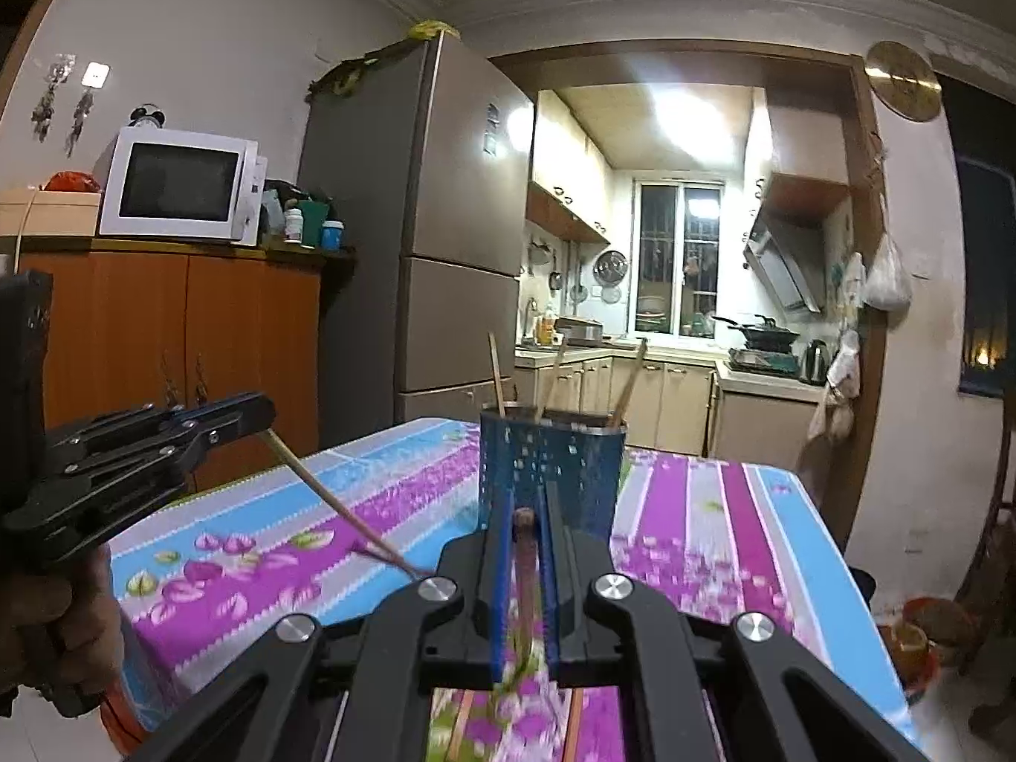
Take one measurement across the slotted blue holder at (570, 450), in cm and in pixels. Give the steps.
Real size ≈ 13.9 cm
Edges: (480, 463), (619, 477)
Apparent size = √((619 − 480)² + (477 − 463)²) = 140 px
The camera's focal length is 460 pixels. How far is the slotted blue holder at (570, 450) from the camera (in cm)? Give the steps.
Distance from the camera = focal length × real size / apparent size = 460 × 13.9 / 140 = 45.7 cm
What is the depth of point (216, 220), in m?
0.770
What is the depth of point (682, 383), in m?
3.141
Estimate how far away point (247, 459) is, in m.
0.967
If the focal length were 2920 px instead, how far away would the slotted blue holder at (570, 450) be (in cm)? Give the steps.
Distance from the camera = focal length × real size / apparent size = 2920 × 13.9 / 140 = 289.9 cm
